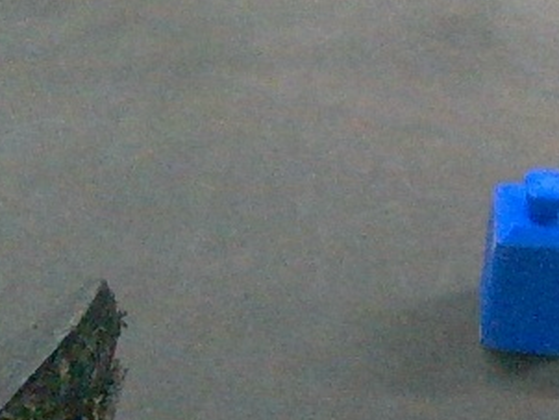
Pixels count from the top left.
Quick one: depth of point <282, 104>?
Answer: roughly 596 mm
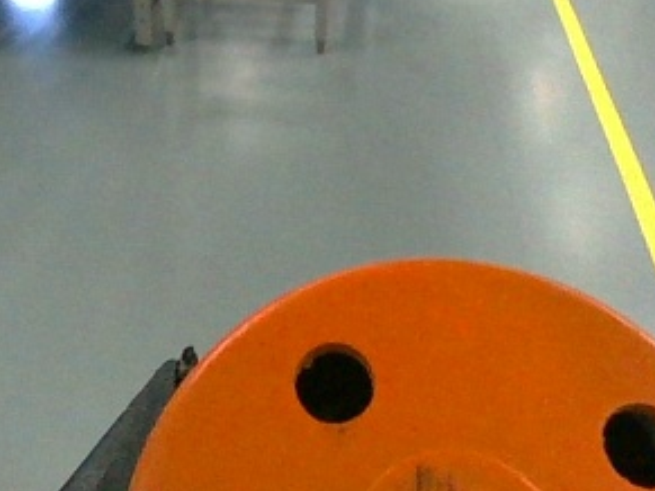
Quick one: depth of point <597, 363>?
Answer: roughly 69 mm
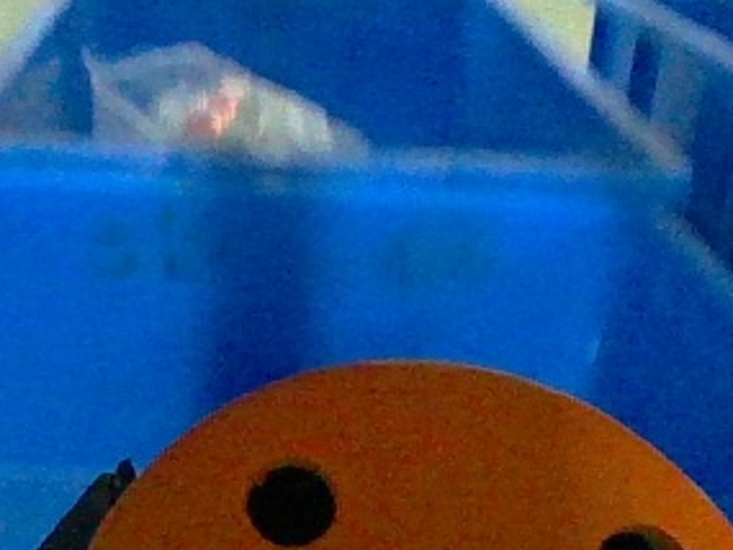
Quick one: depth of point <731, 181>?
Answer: roughly 678 mm
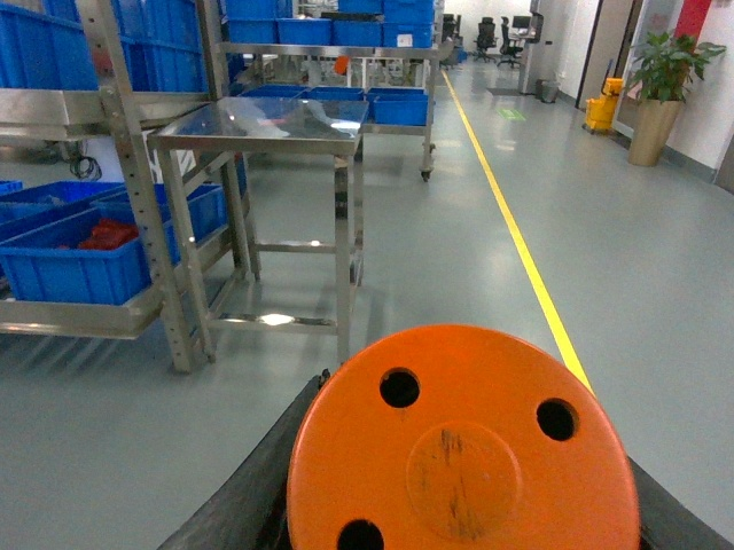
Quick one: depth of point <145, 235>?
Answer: roughly 1268 mm
